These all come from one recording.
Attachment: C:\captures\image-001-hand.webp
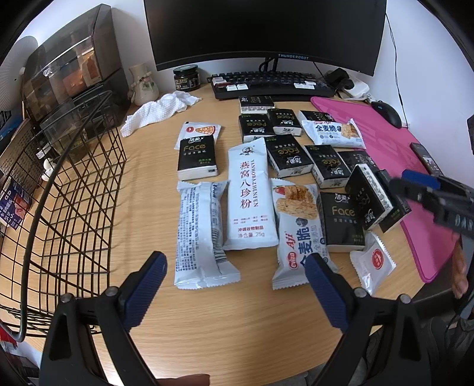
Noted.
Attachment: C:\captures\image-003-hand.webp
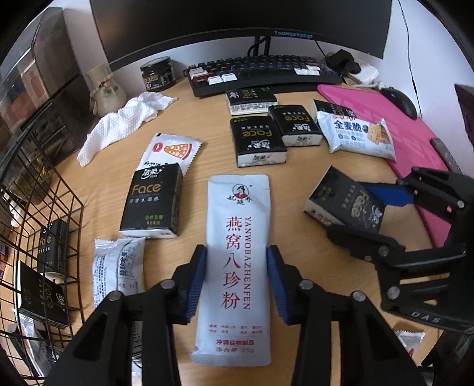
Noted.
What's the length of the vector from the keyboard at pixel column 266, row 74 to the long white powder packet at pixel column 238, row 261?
They're about 29.5 cm apart.
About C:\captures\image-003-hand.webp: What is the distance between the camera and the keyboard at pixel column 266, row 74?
Approximately 25.1 cm.
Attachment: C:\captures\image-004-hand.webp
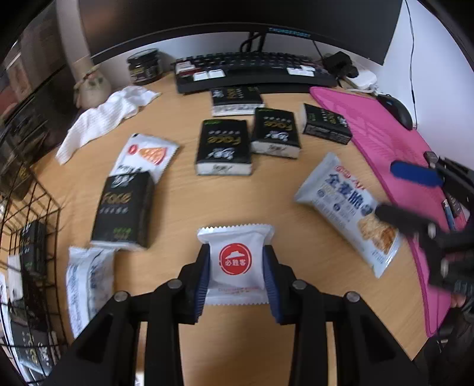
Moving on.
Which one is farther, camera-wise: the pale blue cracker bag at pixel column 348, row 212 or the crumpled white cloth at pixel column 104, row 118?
The crumpled white cloth, it's more distant.
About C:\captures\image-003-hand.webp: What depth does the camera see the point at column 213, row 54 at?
Approximately 29.8 cm.
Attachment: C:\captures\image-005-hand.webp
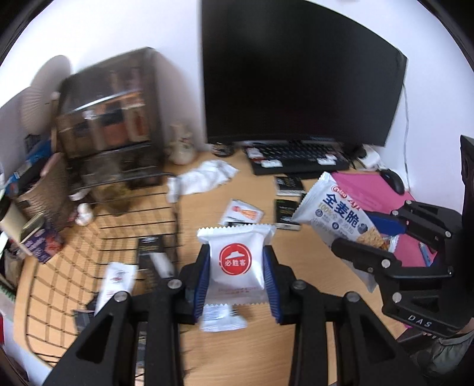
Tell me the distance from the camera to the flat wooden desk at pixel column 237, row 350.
About 17.7 cm from the camera.
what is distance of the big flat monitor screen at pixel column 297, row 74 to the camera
I'd estimate 26.9 cm.
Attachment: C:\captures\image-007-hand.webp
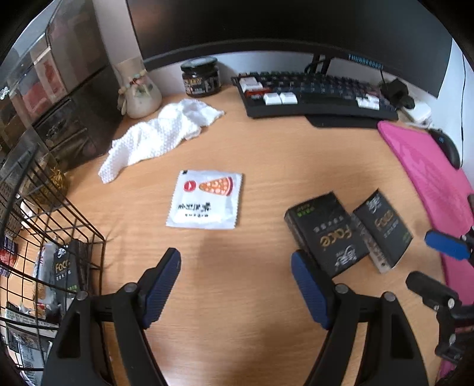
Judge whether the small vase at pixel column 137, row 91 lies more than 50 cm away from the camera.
No
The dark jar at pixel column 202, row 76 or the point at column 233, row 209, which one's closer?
the point at column 233, row 209
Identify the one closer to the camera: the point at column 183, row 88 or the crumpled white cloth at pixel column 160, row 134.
The crumpled white cloth at pixel column 160, row 134 sits closer.
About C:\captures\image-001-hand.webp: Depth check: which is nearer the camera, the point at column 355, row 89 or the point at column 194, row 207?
Should be the point at column 194, row 207.
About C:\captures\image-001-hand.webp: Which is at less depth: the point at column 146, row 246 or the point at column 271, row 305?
The point at column 271, row 305 is the nearer one.
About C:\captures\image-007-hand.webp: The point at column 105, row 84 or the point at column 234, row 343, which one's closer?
The point at column 234, row 343 is in front.
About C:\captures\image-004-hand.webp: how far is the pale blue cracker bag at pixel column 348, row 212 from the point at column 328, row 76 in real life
It comes to 31.3 cm.
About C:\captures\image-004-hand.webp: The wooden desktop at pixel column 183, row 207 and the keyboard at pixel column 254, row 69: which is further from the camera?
The keyboard is farther.
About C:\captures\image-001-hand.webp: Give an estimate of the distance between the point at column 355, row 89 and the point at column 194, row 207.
54.5 cm
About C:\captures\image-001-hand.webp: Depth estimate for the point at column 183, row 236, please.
I'd estimate 15.1 cm.
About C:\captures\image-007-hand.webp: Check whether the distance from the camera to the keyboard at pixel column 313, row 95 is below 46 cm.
Yes
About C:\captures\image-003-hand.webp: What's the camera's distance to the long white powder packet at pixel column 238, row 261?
The long white powder packet at pixel column 238, row 261 sits about 11.3 cm away.
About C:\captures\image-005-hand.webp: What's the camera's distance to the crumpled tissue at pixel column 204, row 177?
Estimated at 38.3 cm.
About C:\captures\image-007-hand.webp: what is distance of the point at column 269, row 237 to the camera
Depth: 14.0 cm.
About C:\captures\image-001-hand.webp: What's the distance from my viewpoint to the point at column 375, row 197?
It's 14.4 cm away.
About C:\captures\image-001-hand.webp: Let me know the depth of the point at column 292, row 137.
Around 23.0 cm.
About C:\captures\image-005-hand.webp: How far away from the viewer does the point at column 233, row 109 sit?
I'd say 30.8 cm.
